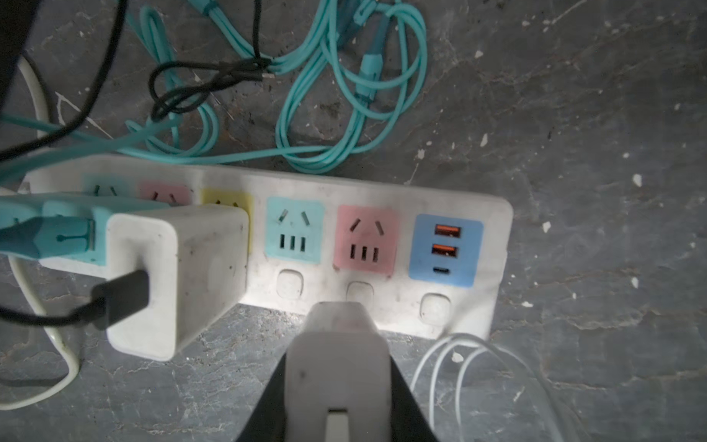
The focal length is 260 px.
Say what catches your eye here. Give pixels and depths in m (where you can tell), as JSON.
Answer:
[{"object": "white adapter", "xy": [178, 275], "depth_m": 0.096}, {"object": "pink socket", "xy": [366, 240], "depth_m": 0.143}, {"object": "teal adapter", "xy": [71, 231], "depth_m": 0.097}, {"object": "power strip", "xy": [497, 227], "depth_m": 0.135}, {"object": "open teal socket", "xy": [293, 229], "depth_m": 0.146}, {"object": "white plug", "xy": [335, 334]}]

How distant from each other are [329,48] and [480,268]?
0.141 metres

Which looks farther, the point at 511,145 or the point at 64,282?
the point at 64,282

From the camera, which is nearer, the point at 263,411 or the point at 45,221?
the point at 263,411

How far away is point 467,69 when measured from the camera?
0.152 m

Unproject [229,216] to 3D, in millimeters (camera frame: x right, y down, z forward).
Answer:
(-65, -2, 130)

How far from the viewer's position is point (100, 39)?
0.558 feet

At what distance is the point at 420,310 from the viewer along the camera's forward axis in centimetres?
14.6

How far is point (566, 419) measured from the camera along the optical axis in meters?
0.179

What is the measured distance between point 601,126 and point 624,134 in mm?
12

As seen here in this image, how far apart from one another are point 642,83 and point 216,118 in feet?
0.794

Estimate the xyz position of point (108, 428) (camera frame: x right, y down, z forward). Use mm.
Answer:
(-227, 180, 226)

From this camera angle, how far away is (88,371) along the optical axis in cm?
21.8

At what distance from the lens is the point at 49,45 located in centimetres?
17.5

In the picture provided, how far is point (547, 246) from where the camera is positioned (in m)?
0.163

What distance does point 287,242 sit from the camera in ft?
0.484

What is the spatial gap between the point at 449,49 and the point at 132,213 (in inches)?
6.98

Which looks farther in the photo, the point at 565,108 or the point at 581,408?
the point at 581,408
